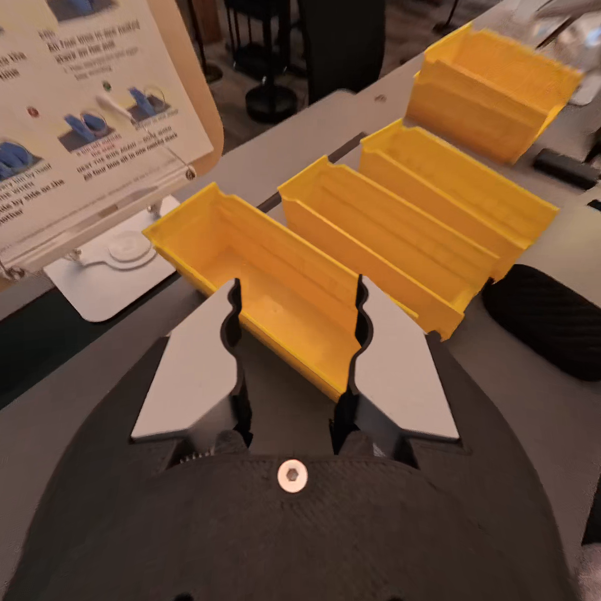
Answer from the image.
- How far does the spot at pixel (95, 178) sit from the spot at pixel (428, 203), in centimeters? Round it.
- 41cm or so.
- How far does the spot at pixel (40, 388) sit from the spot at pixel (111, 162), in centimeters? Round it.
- 29cm or so.
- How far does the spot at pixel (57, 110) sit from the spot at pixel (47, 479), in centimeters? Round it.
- 37cm or so.
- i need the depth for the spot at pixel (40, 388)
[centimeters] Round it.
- Roughly 31cm from the viewpoint.
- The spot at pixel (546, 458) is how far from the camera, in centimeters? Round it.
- Depth: 30cm.
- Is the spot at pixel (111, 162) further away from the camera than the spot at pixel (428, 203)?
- No
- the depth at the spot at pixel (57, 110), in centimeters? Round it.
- The camera is 22cm from the spot at pixel (57, 110).
